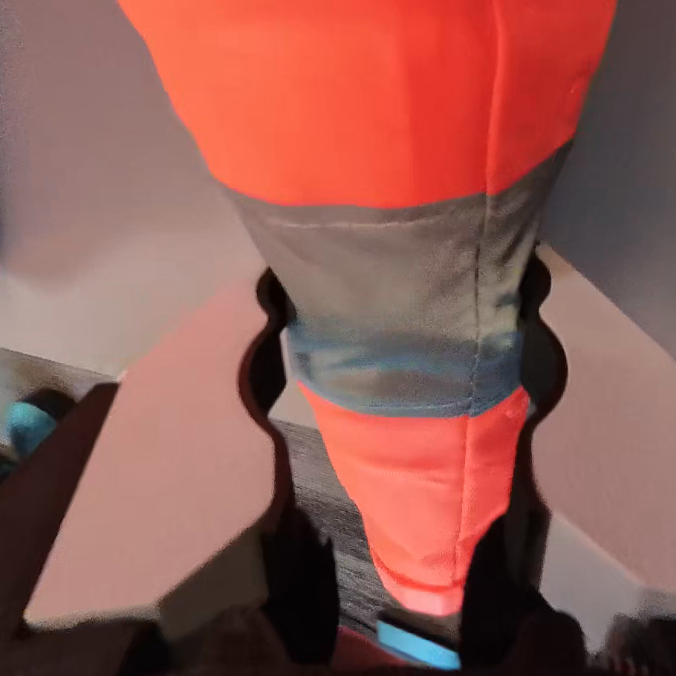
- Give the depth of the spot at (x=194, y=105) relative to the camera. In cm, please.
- About 9.0 cm
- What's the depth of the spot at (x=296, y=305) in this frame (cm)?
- About 11.8 cm
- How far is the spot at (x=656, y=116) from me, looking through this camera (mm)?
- About 151 mm
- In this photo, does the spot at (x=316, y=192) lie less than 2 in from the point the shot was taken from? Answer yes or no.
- No
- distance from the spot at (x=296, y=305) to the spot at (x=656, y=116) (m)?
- About 0.115 m
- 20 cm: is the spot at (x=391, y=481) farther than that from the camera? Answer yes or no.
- No
